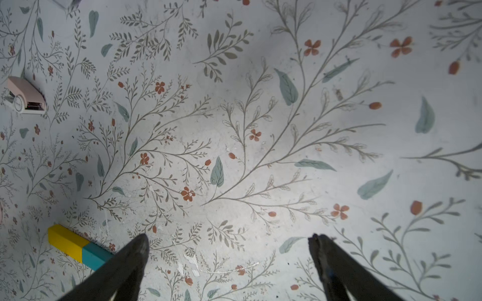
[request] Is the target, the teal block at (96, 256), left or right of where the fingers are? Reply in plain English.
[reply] Left.
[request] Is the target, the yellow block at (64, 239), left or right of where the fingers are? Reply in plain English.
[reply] Left.
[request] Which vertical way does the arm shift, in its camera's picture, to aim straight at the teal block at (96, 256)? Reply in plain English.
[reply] Move down in the image.
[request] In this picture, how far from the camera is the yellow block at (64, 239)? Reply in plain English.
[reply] It's 28.6 cm away.
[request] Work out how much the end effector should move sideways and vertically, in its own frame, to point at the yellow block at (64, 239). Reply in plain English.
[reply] It's 29.2 cm left and 17.1 cm down.
